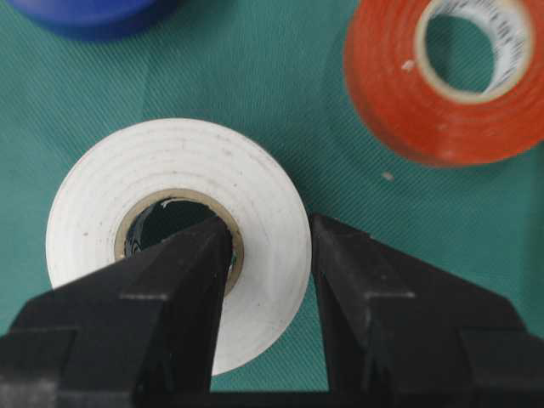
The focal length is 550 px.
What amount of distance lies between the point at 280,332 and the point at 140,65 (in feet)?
0.325

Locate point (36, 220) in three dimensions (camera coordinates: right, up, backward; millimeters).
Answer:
(-77, -3, -183)

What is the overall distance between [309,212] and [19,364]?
0.121m

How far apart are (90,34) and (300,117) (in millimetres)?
72

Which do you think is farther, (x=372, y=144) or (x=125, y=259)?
(x=372, y=144)

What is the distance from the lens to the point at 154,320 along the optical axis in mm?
84

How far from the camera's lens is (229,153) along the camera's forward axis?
0.473 feet

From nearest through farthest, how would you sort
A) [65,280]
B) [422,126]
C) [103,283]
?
[103,283] < [65,280] < [422,126]

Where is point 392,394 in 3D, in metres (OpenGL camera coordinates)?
(0.018, -0.026, -0.079)

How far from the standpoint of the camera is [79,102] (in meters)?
0.183

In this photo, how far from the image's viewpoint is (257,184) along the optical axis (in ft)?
0.477

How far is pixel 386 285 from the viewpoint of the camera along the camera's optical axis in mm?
95

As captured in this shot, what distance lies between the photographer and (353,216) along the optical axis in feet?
0.616

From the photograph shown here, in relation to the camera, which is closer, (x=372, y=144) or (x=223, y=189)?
(x=223, y=189)

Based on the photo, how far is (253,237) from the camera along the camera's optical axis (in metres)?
0.147

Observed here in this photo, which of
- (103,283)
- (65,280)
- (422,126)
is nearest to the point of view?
(103,283)

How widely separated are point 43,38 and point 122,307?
130 millimetres

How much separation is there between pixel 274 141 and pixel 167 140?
0.170 ft

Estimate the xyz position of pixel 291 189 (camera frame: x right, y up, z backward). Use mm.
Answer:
(6, 6, -146)

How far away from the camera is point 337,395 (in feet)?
0.255

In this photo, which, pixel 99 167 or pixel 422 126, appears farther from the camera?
pixel 422 126

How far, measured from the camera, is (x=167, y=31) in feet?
0.601
